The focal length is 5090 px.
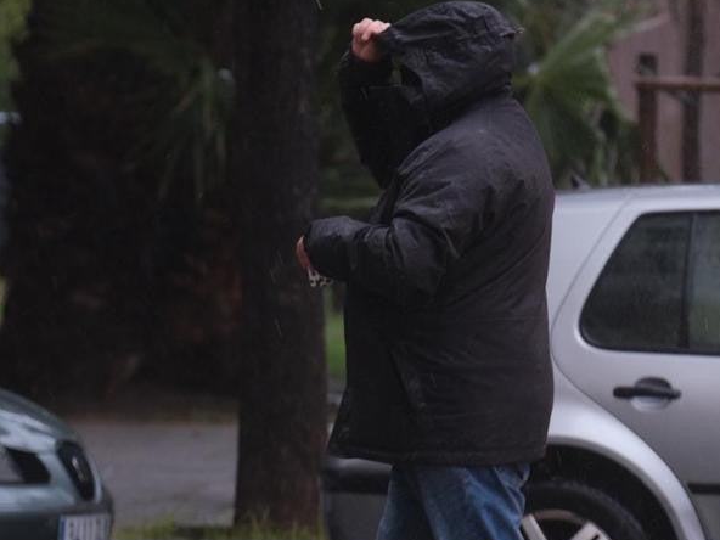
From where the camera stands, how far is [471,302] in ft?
32.4

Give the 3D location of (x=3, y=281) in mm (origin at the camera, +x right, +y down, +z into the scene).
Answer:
(-2067, 67, 29549)

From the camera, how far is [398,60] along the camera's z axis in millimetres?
10094

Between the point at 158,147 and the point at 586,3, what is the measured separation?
230cm

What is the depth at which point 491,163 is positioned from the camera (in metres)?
9.83

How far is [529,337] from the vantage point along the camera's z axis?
1000 cm

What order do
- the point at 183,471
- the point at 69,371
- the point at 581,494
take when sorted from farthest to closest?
1. the point at 69,371
2. the point at 183,471
3. the point at 581,494

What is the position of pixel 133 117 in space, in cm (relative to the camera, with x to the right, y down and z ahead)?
(-126, -85, 2833)

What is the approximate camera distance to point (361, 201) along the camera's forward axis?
25.6m

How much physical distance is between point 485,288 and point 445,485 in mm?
391

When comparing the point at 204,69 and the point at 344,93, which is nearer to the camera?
the point at 344,93

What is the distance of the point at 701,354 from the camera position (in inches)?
549

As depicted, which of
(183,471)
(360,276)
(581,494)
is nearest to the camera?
(360,276)

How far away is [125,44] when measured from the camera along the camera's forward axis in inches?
983

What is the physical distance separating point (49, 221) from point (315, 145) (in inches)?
415

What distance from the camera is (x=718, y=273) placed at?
14.2 meters

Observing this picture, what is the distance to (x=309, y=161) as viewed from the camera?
18.2m

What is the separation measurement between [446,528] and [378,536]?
51cm

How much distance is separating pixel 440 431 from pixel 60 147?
18.9 meters

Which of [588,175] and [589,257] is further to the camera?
[588,175]

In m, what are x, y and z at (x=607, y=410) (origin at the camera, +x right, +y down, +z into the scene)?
(0.68, 0.38, 13.94)

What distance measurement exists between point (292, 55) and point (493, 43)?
8182 millimetres

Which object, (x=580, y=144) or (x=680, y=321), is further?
(x=580, y=144)
